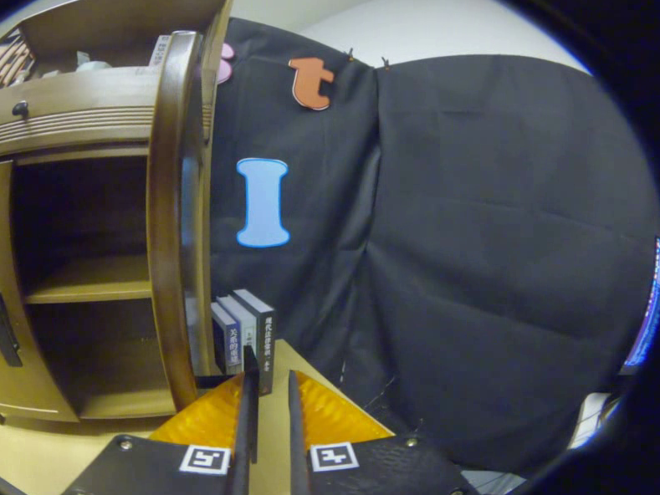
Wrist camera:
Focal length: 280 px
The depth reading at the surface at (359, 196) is 33.6 inches.
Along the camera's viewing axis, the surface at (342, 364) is 34.7 inches out.
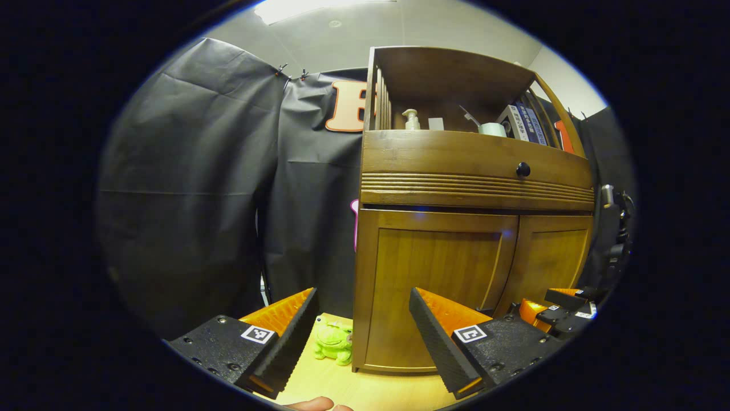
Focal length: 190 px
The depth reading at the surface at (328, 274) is 25.1 inches.
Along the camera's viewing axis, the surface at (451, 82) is 18.1 inches out.
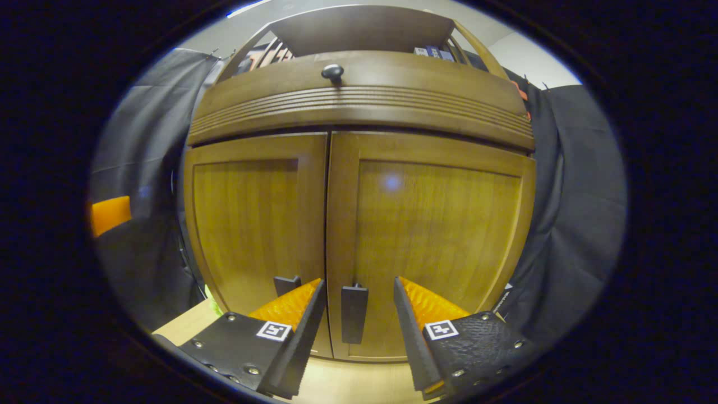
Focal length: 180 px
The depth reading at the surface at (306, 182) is 6.9 inches.
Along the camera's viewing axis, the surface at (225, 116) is 6.7 inches out.
